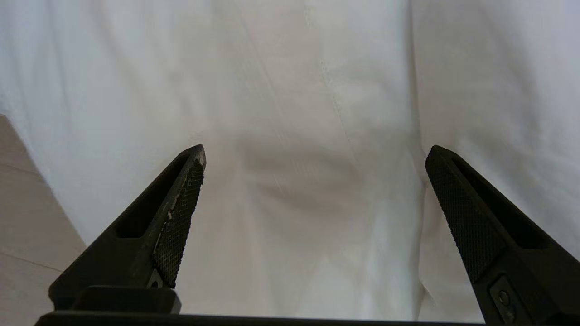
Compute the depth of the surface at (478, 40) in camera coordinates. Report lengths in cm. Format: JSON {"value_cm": 14.5}
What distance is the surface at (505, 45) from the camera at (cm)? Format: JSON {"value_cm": 14.8}
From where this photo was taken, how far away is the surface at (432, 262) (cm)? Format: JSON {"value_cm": 18.6}
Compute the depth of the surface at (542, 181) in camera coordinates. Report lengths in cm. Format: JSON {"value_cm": 15.9}
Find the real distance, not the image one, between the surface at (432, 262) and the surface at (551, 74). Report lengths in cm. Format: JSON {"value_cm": 12.3}
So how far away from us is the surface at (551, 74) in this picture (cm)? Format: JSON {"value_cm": 15.0}
